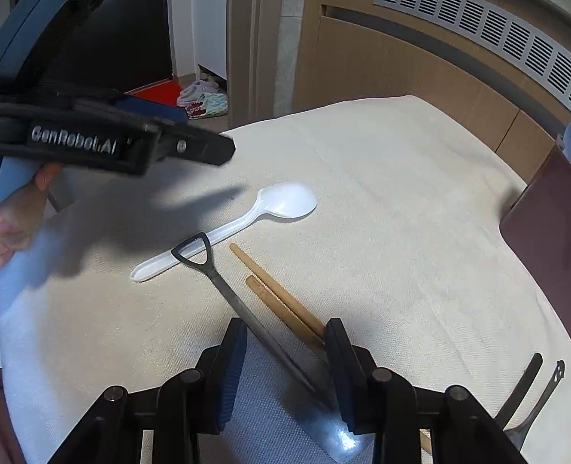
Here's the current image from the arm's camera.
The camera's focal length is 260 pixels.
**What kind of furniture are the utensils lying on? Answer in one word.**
Table

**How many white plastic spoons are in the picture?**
One

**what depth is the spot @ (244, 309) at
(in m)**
0.134

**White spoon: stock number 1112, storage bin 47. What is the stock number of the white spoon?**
1112

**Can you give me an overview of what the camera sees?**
Black ribbed gripper fingers reach over a pale covered surface where a white spoon, a dark long-handled utensil and thin wooden sticks lie. Another black gripper comes in from the left, with part of a hand behind it. A dark maroon object stands at the right edge, and wooden panels with a slotted vent are in the background.

